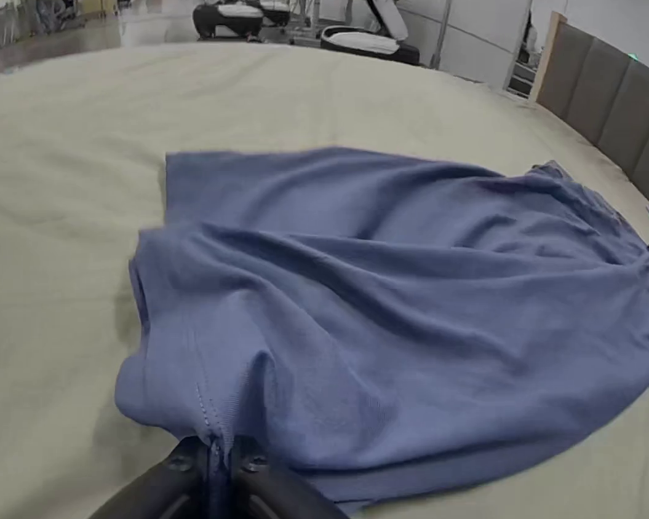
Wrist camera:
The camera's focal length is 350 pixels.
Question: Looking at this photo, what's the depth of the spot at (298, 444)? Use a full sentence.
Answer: From the viewpoint of this photo, the spot at (298, 444) is 12.8 cm away.

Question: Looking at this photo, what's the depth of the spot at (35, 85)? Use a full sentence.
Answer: From the viewpoint of this photo, the spot at (35, 85) is 46.9 cm away.

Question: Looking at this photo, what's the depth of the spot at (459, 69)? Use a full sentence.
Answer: From the viewpoint of this photo, the spot at (459, 69) is 294.0 cm away.

